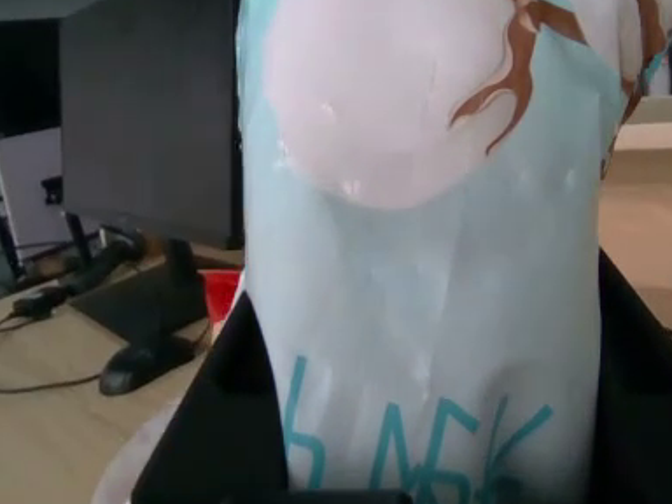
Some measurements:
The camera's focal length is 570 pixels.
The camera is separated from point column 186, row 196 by 21.3 in.
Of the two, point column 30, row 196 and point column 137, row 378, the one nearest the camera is point column 137, row 378.
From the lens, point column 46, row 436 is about 18.6 in away.
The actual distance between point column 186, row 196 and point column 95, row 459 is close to 9.2 in.
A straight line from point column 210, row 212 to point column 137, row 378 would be 6.0 in long.
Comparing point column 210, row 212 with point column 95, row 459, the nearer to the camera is point column 95, row 459.
